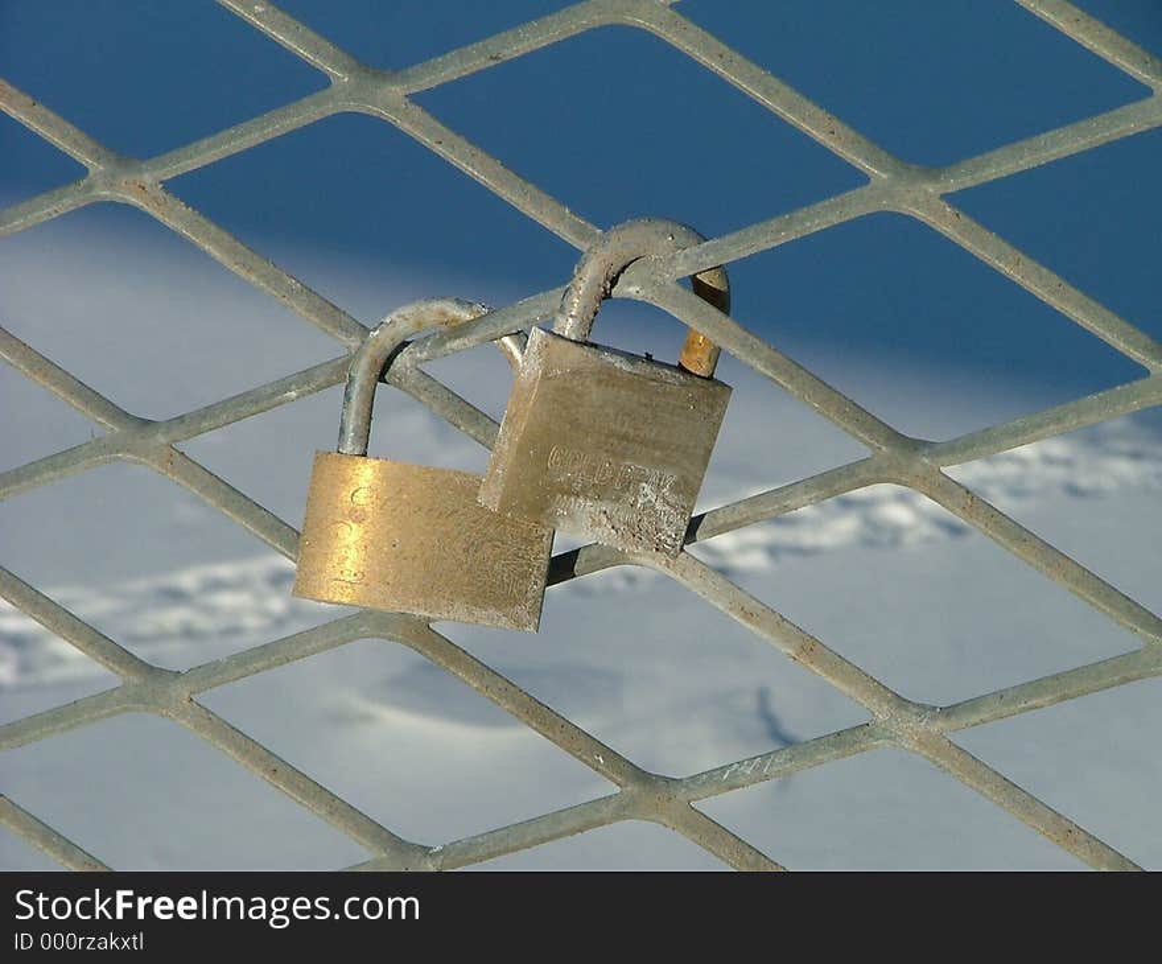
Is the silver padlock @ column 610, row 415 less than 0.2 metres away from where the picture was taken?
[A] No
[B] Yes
A
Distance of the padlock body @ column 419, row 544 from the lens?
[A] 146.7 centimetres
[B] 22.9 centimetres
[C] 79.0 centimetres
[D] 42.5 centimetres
D
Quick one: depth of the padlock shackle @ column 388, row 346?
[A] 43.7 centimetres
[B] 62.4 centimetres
A
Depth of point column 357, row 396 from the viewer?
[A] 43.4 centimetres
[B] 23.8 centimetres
A
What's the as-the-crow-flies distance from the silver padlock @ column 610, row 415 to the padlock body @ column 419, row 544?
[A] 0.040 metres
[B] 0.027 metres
A
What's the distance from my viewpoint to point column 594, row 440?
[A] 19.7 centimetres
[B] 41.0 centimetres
B
